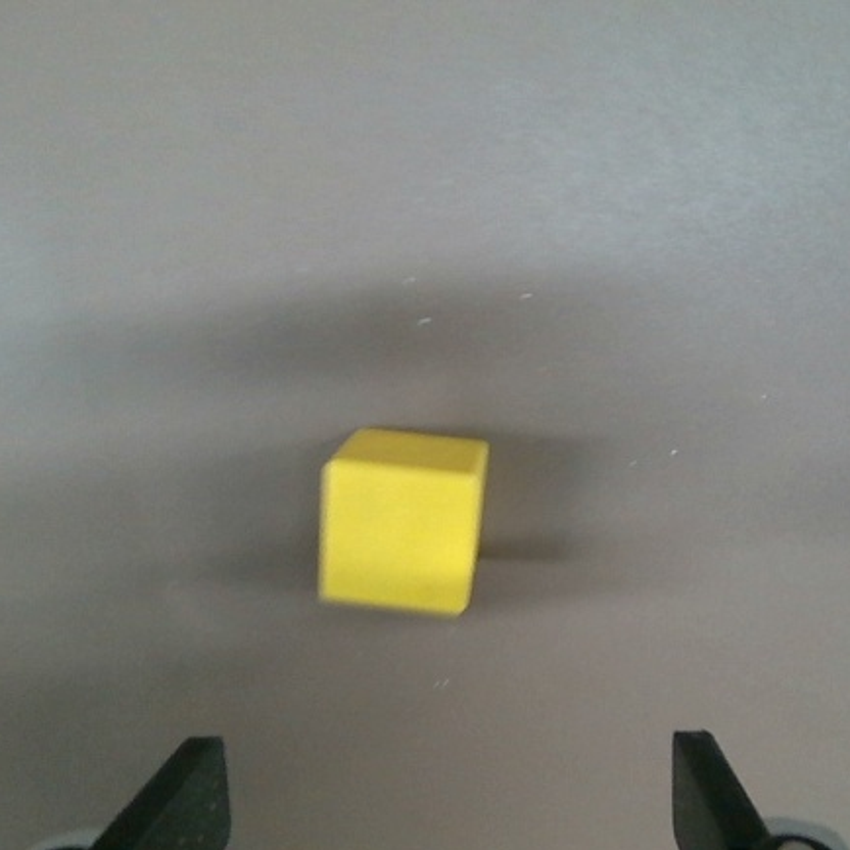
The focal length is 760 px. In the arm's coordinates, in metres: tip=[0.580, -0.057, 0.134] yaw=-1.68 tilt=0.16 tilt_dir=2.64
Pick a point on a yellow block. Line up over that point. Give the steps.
Yellow block: pixel (402, 494)
Going straight down, the gripper lands at: (491, 530)
Gap right in the picture ≈ -0.027 m
Gap up in the picture ≈ 0.026 m
Picture right, in the arm's axes = (cos(yaw), sin(yaw)) = (cos(-1.68), sin(-1.68)) = (-0.109, -0.994)
Picture up, in the arm's axes = (-sin(yaw), cos(yaw)) = (0.994, -0.109)
Move = gap right × picture right + gap up × picture up = -0.027 × (-0.109, -0.994) + 0.026 × (0.994, -0.109) = (0.029, 0.024) m
New position = tip + move = (0.580, -0.057) + (0.029, 0.024) = (0.609, -0.033) m
Length of the move = √(0.029² + 0.024²) = 0.038 m
Lined up before the move (within 0.02 m)? 0.038 ≥ 0.02, so no
